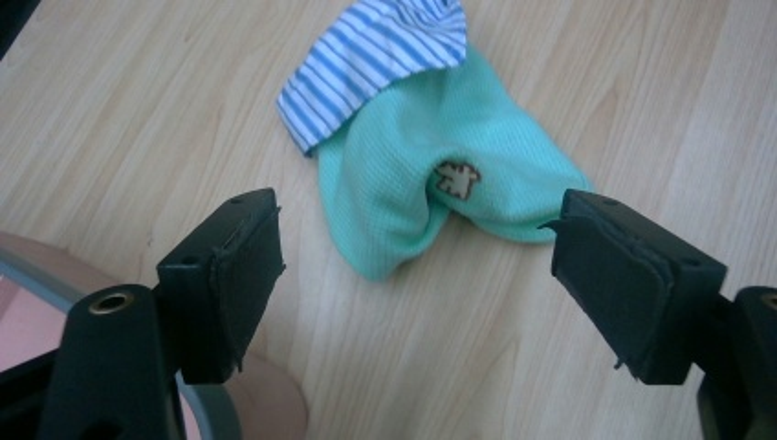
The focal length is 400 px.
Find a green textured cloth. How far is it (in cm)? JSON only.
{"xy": [440, 151], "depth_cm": 15.9}
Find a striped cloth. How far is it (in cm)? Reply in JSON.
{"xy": [389, 41], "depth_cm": 21.4}
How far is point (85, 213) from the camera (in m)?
0.282
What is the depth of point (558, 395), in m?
0.183
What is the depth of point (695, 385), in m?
0.172
